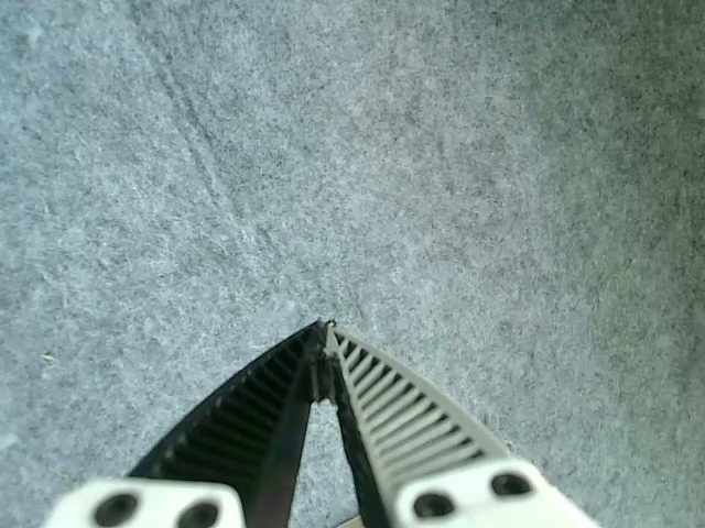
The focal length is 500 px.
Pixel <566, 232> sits 24.3 cm from the camera.
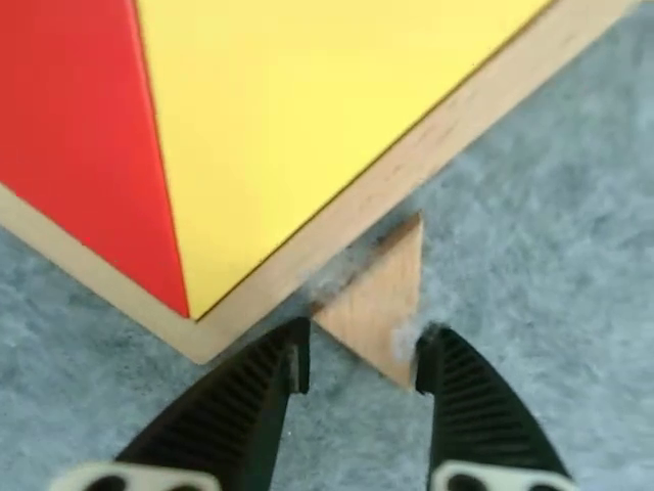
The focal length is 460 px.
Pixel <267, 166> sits 9.0 cm from the camera.
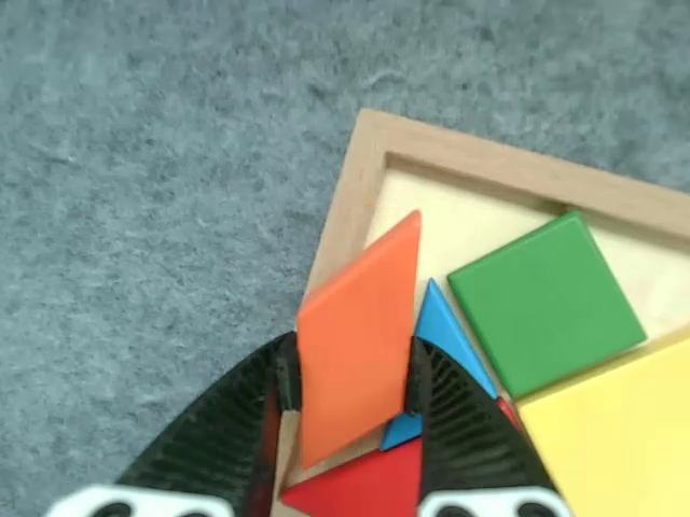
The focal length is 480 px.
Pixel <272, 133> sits 14.2 cm from the camera.
